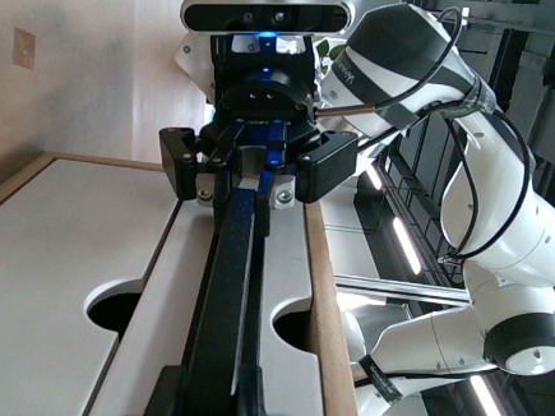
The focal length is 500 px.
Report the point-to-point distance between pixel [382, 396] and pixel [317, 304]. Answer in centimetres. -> 58.2
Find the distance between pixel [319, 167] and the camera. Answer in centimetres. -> 30.1
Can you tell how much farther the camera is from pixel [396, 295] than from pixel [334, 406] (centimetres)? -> 141.0
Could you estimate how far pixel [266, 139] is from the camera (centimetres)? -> 30.7
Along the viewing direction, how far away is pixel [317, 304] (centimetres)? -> 23.4
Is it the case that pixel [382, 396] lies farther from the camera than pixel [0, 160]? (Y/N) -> Y
